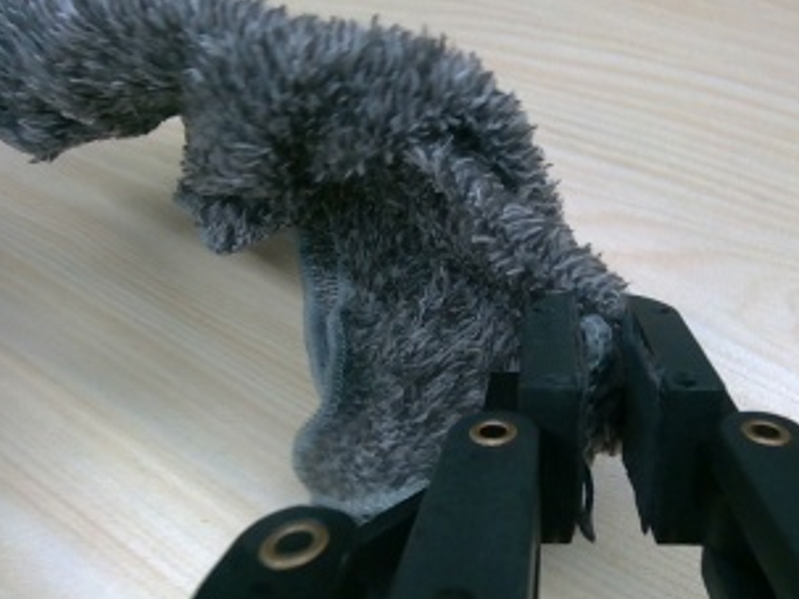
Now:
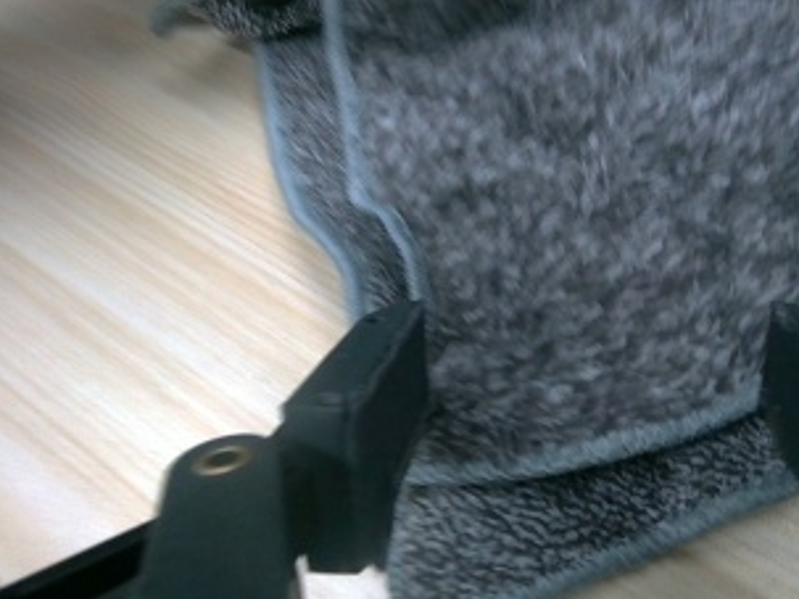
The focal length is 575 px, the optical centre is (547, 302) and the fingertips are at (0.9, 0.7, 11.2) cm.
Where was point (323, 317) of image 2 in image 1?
[269, 406]
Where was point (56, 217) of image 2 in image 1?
[61, 332]
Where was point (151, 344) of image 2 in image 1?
[135, 429]
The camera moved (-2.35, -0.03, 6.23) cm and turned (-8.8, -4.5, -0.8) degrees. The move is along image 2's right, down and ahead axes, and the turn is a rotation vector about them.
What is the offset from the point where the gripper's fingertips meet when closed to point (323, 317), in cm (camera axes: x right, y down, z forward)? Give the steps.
In image 1: (269, 406)
Lens distortion: small
With the camera's turn undone = (269, 406) rotated by (8.8, 4.5, 0.8) degrees = (326, 311)
Disparity in y = 311 − 317 = -6 px, too small to triangulate
Depth ≈ 14.5 cm
Right of the camera = (x − centre x) × depth ÷ focal length = (323 − 547) × 14.5 ÷ 575 = -5.6 cm
Down from the camera = (y − centre y) × depth ÷ focal length = (317 − 302) × 14.5 ÷ 575 = 0.4 cm
Offset = (right, down, depth) − fingertips = (-5.6, 0.4, 14.5) − (0.9, 0.7, 11.2) = (-6.5, -0.3, 3.3) cm
Would the fingertips close on that exact spot? no
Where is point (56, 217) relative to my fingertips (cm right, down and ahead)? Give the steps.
In image 1: (61, 332)
Lens distortion: small
With the camera's turn undone = (61, 332) rotated by (8.8, 4.5, 0.8) degrees = (132, 238)
Disparity in x = 132 − 56 = 76 px
Pixels from centre = 132 − 547 = -415 px
Depth = (focal length × move right − pixels from centre × move ahead) ÷ disparity = (575 × (-2.35) − (-415) × 6.23) ÷ 76 = (-1351.25 − (-2585.45)) ÷ 76 = 1234.2 ÷ 76 = 16.2 cm
Right of the camera ≈ -14.0 cm
Down from the camera ≈ -2.4 cm
Offset = (right, down, depth) − fingertips = (-14.0, -2.4, 16.2) − (0.9, 0.7, 11.2) = (-14.9, -3.1, 5.0) cm
Would the fingertips close on that exact spot? no
